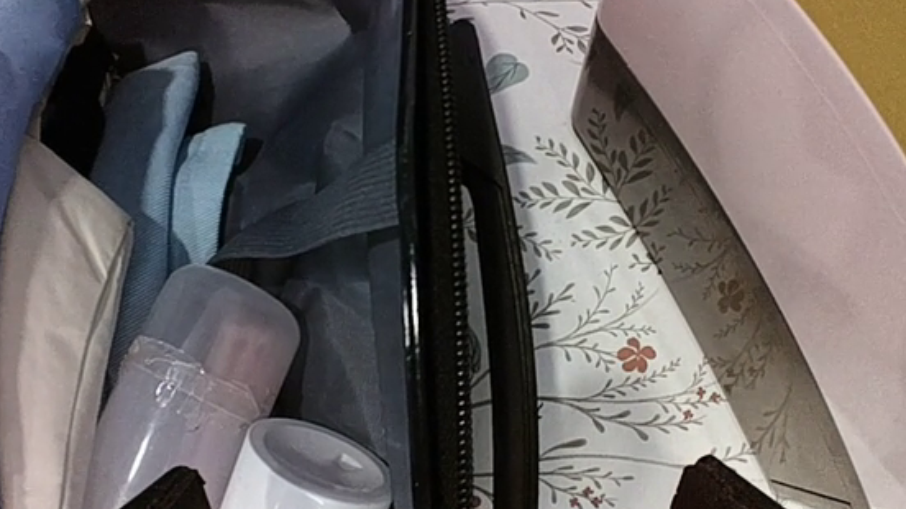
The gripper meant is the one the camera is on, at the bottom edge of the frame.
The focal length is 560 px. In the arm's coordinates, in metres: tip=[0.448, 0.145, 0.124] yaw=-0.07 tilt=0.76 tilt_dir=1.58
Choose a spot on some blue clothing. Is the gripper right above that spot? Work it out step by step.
Blue clothing: pixel (18, 17)
Spot straight below the gripper: (443, 501)
Error right in the picture ≈ -0.135 m
Error up in the picture ≈ 0.129 m
Picture right, in the arm's axes = (cos(yaw), sin(yaw)) = (cos(-0.07), sin(-0.07)) = (0.998, -0.070)
Picture up, in the arm's axes = (-sin(yaw), cos(yaw)) = (0.070, 0.998)
Move = error right × picture right + error up × picture up = -0.135 × (0.998, -0.070) + 0.129 × (0.070, 0.998) = (-0.126, 0.138) m
Target = tip + move = (0.448, 0.145) + (-0.126, 0.138) = (0.322, 0.283) m
Distance to move = √((-0.126)² + 0.138²) = 0.187 m
Lined up (within 0.02 m)? 0.187 ≥ 0.02, so no
